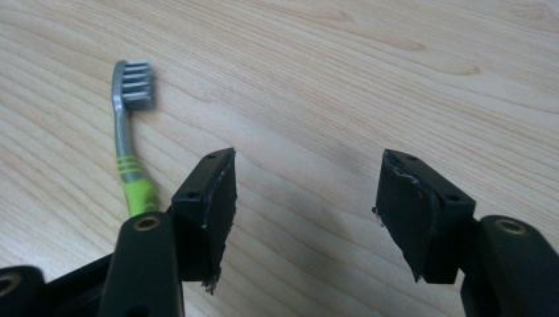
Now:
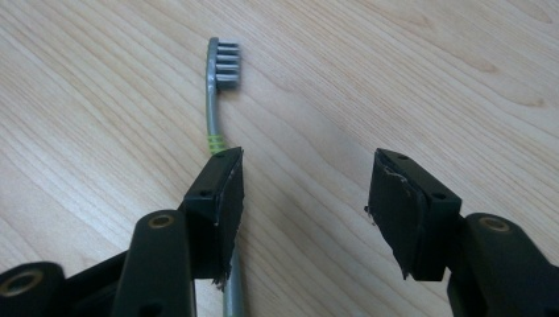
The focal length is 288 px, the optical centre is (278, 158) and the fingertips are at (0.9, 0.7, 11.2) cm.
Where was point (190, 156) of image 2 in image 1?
[102, 186]
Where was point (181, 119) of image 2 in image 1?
[91, 148]
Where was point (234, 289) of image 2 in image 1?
out of view
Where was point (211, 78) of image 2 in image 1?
[117, 99]
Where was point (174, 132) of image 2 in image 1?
[83, 164]
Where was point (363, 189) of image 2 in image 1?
[305, 189]
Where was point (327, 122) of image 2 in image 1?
[254, 125]
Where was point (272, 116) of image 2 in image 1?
[192, 129]
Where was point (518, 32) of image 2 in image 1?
[437, 11]
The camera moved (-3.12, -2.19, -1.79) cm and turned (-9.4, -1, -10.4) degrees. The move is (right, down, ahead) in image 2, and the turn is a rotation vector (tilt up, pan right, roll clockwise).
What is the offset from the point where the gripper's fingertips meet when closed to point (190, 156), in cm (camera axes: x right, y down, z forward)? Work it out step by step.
In image 1: (102, 186)
Lens distortion: small
Without the rotation = (102, 186) rotated by (9.4, 1, 10.4) degrees = (110, 107)
Parallax in x = 110 - 190 = -80 px
Pixels from centre = 110 - 278 = -168 px
Depth = (focal length × move right - pixels from centre × move ahead) / parallax = (288 × (-3.12) - (-168) × (-1.79)) / (-80) = (-898.56 - 300.72) / (-80) = -1199.28 / (-80) = 15.0 cm
Right of the camera = (x - centre x) × depth / focal length = (190 - 278) × 15.0 / 288 = -4.6 cm
Down from the camera = (y - centre y) × depth / focal length = (156 - 158) × 15.0 / 288 = -0.1 cm
From the fingertips = (right, down, depth) - fingertips = (-4.6, -0.1, 15.0) - (0.9, 0.7, 11.2) = (-5.5, -0.8, 3.8) cm
Would the fingertips close on that exact spot? no
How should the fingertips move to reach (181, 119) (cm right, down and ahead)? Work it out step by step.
In image 1: (91, 148)
Lens distortion: small
Without the rotation = (91, 148) rotated by (9.4, 1, 10.4) degrees = (102, 66)
Parallax in x = 102 - 181 = -79 px
Pixels from centre = 102 - 278 = -176 px
Depth = (focal length × move right - pixels from centre × move ahead) / parallax = (288 × (-3.12) - (-176) × (-1.79)) / (-79) = (-898.56 - 315.04) / (-79) = -1213.6 / (-79) = 15.4 cm
Right of the camera = (x - centre x) × depth / focal length = (181 - 278) × 15.4 / 288 = -5.2 cm
Down from the camera = (y - centre y) × depth / focal length = (119 - 158) × 15.4 / 288 = -2.1 cm
From the fingertips = (right, down, depth) - fingertips = (-5.2, -2.1, 15.4) - (0.9, 0.7, 11.2) = (-6.1, -2.8, 4.2) cm
Would the fingertips close on that exact spot? no
